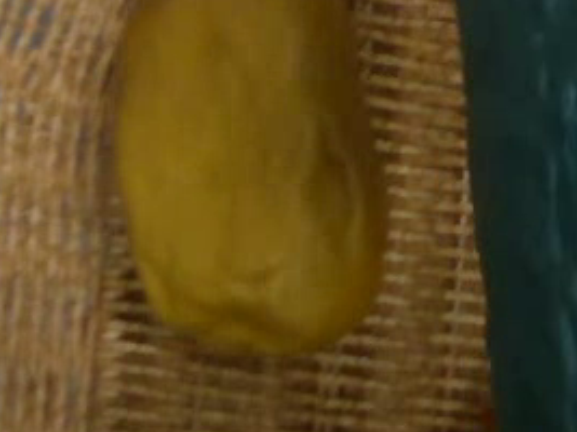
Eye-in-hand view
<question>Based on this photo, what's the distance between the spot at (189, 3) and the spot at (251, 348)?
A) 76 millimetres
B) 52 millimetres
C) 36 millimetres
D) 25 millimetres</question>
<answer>A</answer>
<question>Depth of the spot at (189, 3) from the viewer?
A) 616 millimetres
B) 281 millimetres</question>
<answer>B</answer>
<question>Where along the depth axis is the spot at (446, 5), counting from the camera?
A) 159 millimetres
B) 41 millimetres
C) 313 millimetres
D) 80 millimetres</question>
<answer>C</answer>
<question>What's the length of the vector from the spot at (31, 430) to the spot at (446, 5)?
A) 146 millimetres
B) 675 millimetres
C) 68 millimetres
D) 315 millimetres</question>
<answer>A</answer>
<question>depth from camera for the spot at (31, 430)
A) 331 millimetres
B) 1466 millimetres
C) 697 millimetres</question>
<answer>A</answer>
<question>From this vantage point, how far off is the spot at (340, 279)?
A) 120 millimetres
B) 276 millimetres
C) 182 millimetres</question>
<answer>B</answer>
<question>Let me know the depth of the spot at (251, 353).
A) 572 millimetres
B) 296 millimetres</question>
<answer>B</answer>
